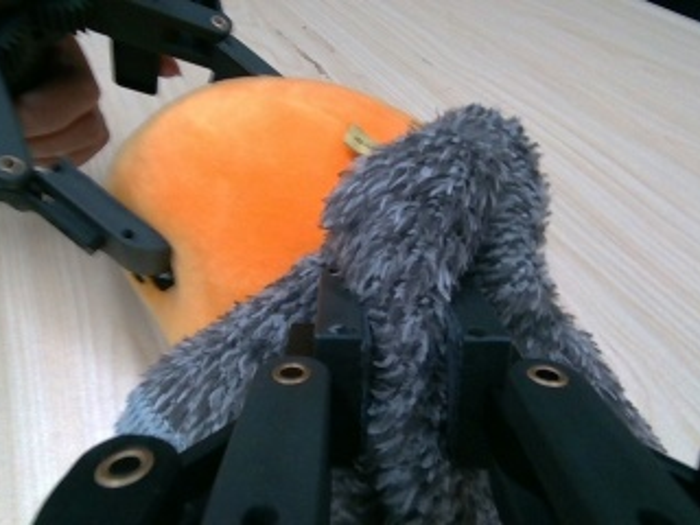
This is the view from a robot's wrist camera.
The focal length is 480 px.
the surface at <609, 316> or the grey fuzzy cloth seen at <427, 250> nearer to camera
the grey fuzzy cloth seen at <427, 250>
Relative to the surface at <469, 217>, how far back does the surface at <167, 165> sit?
53 millimeters
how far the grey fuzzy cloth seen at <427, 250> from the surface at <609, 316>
179 millimeters
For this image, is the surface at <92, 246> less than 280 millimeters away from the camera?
yes
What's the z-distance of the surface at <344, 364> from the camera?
73 millimeters
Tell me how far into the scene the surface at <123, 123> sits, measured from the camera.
326 millimeters
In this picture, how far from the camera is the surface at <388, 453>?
75 millimeters
